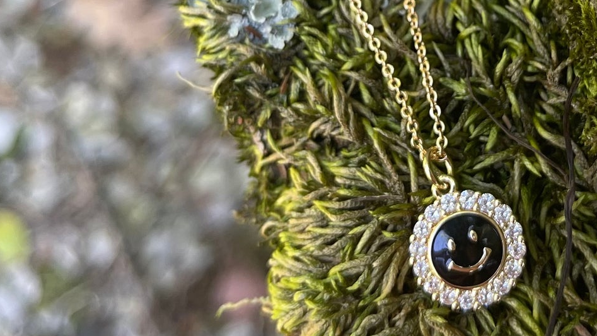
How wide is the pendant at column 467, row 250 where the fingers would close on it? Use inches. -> Around 0.4in.
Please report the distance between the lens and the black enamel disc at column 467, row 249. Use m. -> Around 0.077m.
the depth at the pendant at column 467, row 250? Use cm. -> Around 7.7cm.
